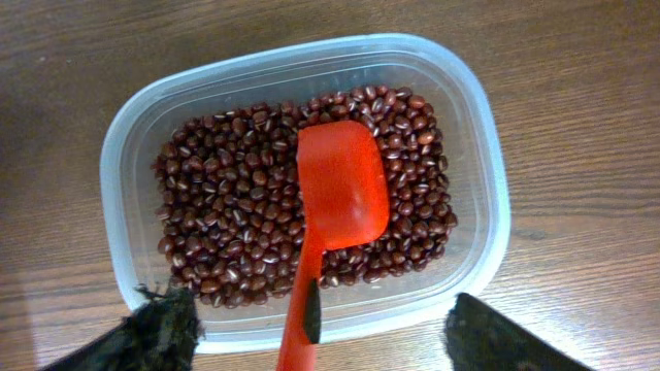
Depth of point (565, 119) from the viewer? [centimetres]
Answer: 20.1 centimeters
Depth of point (320, 47) from the viewer? [centimetres]
Answer: 13.6 centimeters
Depth of point (87, 284) from the viewer? [centimetres]
Answer: 21.2 centimeters
Depth of point (333, 289) from the viewer? [centimetres]
Answer: 15.3 centimeters
Depth of point (209, 41) from the viewer? [centimetres]
Answer: 21.5 centimeters
Depth of point (63, 208) from the viewer? [centimetres]
Answer: 21.5 centimeters
